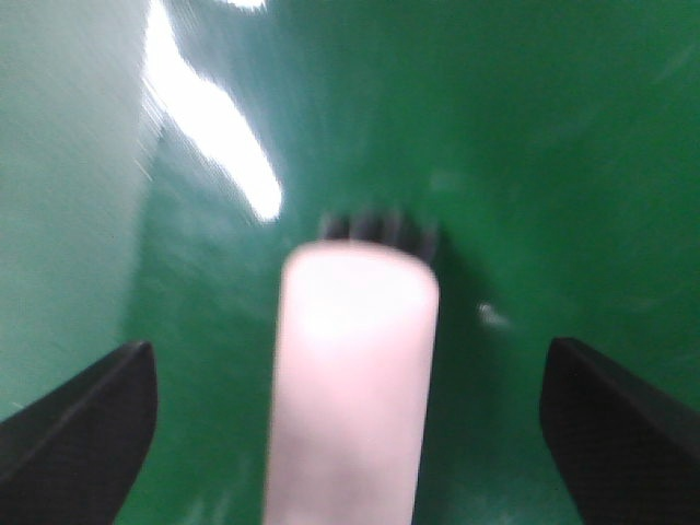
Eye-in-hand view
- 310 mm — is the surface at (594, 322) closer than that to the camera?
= yes
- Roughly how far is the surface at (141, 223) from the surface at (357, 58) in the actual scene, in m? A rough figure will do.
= 0.10
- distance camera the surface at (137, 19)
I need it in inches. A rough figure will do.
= 7
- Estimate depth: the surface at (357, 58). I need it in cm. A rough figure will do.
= 18
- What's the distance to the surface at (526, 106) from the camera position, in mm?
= 182
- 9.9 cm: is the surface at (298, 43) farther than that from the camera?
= yes
